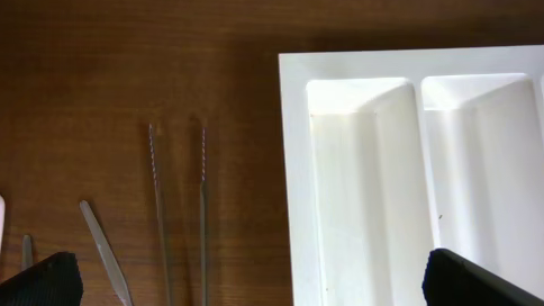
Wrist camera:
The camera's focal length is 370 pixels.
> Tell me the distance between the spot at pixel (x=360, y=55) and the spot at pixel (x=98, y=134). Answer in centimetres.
20.4
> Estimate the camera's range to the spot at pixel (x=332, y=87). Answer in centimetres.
25.3
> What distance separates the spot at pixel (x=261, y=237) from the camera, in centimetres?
27.5
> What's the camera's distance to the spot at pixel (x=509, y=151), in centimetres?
27.1
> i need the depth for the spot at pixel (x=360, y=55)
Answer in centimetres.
24.8
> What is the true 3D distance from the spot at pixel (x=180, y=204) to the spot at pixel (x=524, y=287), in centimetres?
25.3
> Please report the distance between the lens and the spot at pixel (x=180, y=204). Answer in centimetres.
27.5
